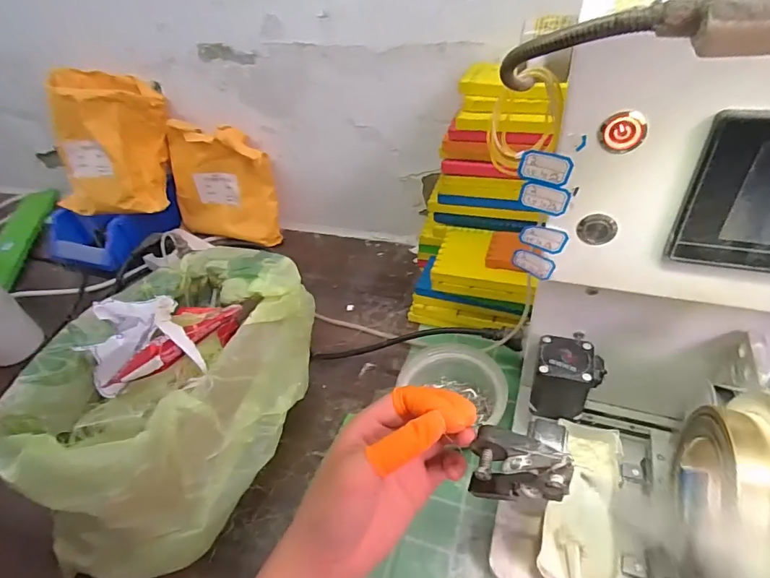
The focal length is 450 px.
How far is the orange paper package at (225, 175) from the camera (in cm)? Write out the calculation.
Opposite edges: (225, 126), (225, 237)
Actual size ≈ 16.7 cm
Size in the image = 237 − 126 = 111 px
Depth = focal length × actual size ÷ size in the image = 450 × 16.7 ÷ 111 = 67.7 cm
